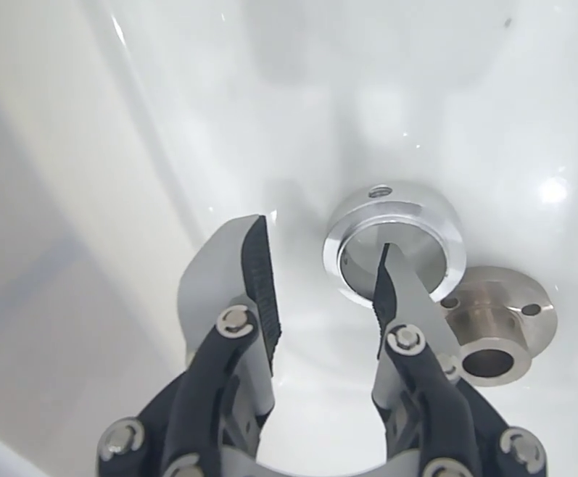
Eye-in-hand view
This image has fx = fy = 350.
Find which of the surface at (x=75, y=128) and the surface at (x=410, y=221) lies farther from the camera.
1) the surface at (x=75, y=128)
2) the surface at (x=410, y=221)
-> 1) the surface at (x=75, y=128)
Which of the surface at (x=220, y=474) and the surface at (x=301, y=380) is the camera farther from?
1) the surface at (x=301, y=380)
2) the surface at (x=220, y=474)
-> 1) the surface at (x=301, y=380)
How much is the distance from the shallow white tray at (x=155, y=48) to the flanged metal hub at (x=500, y=331)?
1) 14.6 centimetres
2) 4.9 centimetres
3) 7.1 centimetres
4) 10.2 centimetres
-> 1) 14.6 centimetres
What's the depth of the flanged metal hub at (x=500, y=331) in this frame?
1) 17.8 centimetres
2) 11.3 centimetres
-> 2) 11.3 centimetres
What depth does the camera see the shallow white tray at (x=155, y=48) at?
1) 5.1 centimetres
2) 11.1 centimetres
-> 2) 11.1 centimetres
which one closer to camera, the surface at (x=296, y=375) or the surface at (x=86, y=191)?
1) the surface at (x=86, y=191)
2) the surface at (x=296, y=375)
-> 1) the surface at (x=86, y=191)
Depth to the surface at (x=325, y=351), please.
1) 8.8 centimetres
2) 17.6 centimetres
-> 2) 17.6 centimetres
